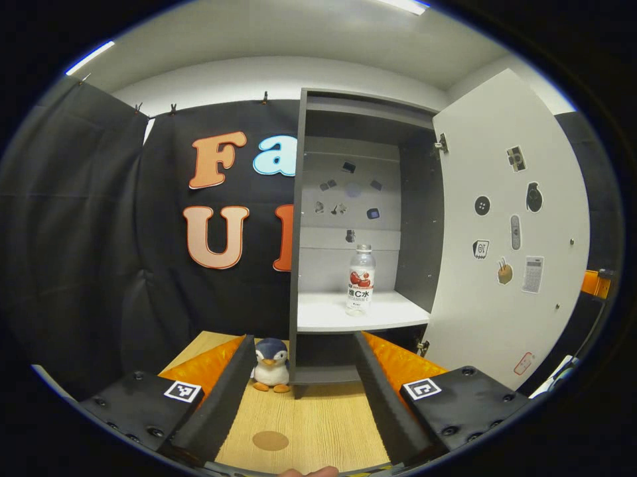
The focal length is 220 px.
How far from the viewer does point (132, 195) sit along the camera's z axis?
713 millimetres

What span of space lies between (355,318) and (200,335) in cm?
78.2

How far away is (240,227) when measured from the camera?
857mm

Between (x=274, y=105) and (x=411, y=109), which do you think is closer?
(x=411, y=109)

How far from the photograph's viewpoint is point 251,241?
2.823ft

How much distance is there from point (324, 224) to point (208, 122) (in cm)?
88.2

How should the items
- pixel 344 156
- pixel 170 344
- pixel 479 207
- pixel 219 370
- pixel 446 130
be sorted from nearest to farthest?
pixel 219 370
pixel 479 207
pixel 446 130
pixel 344 156
pixel 170 344

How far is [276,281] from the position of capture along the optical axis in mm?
872

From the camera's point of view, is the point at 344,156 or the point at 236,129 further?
the point at 236,129

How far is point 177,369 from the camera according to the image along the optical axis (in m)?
0.075

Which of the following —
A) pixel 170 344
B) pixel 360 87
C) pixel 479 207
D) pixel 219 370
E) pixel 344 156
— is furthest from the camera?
pixel 360 87

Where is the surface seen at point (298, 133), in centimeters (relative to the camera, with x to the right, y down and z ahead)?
(-3.9, -25.3, 39.7)

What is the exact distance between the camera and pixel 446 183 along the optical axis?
449 mm

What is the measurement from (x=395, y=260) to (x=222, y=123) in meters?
1.084

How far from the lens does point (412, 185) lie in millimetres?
639

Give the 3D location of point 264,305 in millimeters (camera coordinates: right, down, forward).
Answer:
(-237, 338, 877)

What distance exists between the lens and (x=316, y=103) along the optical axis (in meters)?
0.420

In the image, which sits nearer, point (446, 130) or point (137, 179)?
point (446, 130)

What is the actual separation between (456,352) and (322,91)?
73.9 cm

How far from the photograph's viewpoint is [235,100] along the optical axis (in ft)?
2.822

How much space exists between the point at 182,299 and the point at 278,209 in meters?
0.712

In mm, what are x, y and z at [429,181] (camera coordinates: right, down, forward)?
(323, -184, 533)

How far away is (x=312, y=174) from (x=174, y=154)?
765 millimetres
